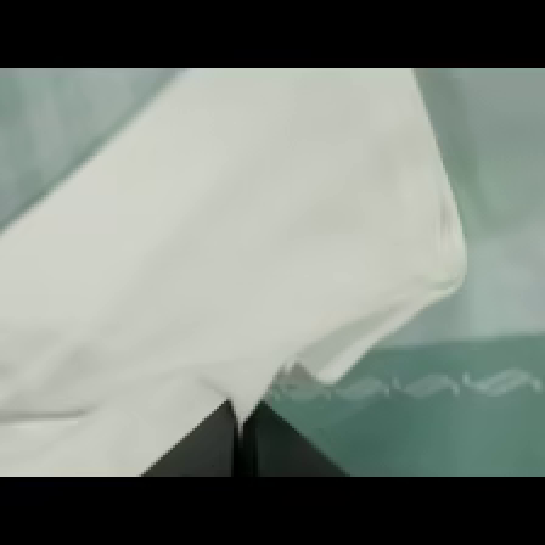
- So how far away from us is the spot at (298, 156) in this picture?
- about 27.0 centimeters
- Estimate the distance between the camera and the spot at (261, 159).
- about 27.7 centimeters
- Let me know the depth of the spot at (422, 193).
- about 25.2 centimeters
